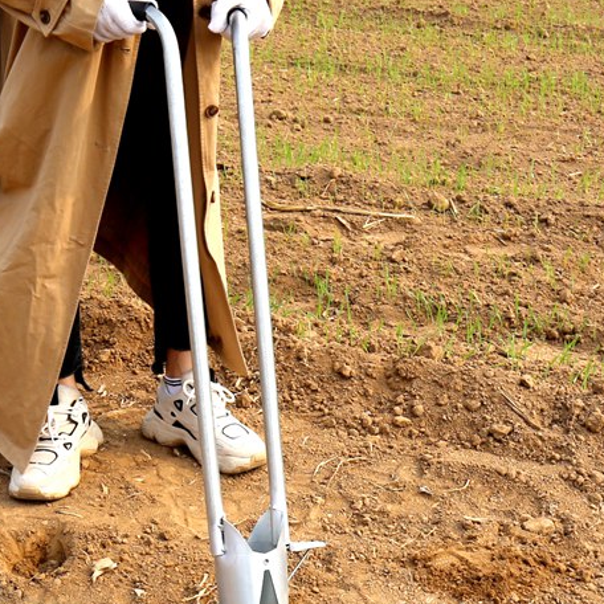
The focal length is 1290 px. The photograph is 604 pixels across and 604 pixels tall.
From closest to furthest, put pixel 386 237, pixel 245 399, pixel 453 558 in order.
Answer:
1. pixel 453 558
2. pixel 245 399
3. pixel 386 237

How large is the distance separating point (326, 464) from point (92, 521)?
65 centimetres

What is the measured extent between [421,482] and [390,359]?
56 centimetres

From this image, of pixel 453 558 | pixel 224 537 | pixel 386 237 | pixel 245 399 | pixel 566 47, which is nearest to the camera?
pixel 224 537

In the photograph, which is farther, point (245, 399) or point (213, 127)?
point (245, 399)

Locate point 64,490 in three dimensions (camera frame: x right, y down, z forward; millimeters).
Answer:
(-581, 462, 3128)

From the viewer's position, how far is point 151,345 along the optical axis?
3.93 metres

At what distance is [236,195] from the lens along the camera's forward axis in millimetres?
5046

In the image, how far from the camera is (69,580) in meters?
2.87

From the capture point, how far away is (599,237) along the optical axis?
15.4 feet

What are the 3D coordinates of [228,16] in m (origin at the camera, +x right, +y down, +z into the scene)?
(-0.15, -0.59, 2.67)

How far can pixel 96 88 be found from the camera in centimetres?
271

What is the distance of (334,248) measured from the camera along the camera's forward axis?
453 centimetres

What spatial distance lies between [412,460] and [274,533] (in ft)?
3.00

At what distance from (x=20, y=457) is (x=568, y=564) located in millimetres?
1288

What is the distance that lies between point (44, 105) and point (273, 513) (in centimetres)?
99

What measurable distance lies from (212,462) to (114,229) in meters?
0.87

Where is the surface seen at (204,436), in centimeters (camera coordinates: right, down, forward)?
(-19, 26, 247)

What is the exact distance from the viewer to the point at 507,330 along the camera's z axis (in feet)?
13.4

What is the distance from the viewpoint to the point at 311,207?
16.1ft

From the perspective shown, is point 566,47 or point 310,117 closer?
point 310,117

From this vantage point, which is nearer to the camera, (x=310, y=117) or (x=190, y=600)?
(x=190, y=600)

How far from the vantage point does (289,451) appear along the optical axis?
3.44m
